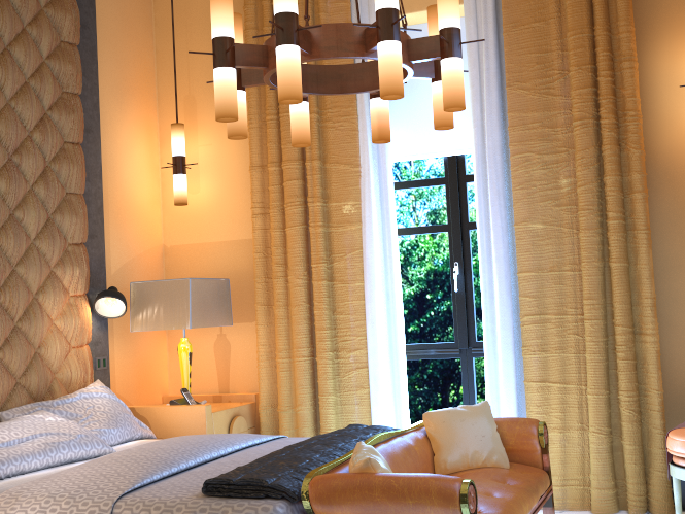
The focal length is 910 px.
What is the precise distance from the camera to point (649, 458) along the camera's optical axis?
4.86m

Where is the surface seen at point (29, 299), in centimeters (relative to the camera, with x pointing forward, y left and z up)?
(491, 165, -22)

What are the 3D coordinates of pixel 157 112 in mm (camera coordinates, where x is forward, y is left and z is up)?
(6315, 1266, 987)

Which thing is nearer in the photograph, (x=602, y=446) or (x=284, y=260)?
(x=602, y=446)

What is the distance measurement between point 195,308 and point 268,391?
2.45 ft

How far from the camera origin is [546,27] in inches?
203

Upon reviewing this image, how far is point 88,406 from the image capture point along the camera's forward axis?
4.98 meters

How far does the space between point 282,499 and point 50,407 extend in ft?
6.64

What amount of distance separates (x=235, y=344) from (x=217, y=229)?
77 cm

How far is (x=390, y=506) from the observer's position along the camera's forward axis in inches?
123

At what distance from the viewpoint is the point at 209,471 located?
3838 mm

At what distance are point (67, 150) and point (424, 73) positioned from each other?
239 cm

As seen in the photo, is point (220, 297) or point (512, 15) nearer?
point (512, 15)

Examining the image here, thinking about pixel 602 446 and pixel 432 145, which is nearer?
pixel 602 446

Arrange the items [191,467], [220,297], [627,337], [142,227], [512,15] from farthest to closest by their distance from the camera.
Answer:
[142,227], [220,297], [512,15], [627,337], [191,467]

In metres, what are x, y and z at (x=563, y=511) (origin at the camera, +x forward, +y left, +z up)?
(5.02, -1.23, -1.41)

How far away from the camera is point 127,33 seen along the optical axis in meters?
6.06

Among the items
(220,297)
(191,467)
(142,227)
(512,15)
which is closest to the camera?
(191,467)

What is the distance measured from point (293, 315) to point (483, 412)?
5.33ft

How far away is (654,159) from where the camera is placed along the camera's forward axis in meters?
5.06

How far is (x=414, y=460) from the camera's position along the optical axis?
4051 millimetres

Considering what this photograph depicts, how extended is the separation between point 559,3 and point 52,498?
3683 mm

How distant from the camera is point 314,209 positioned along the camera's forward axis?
18.5ft
